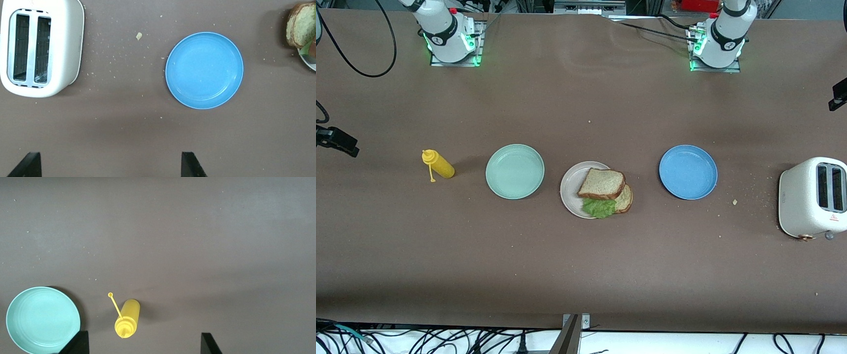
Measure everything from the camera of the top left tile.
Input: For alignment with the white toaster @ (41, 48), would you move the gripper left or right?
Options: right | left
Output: left
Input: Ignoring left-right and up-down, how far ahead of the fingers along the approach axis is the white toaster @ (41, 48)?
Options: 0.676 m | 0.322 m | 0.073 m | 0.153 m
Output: 0.322 m
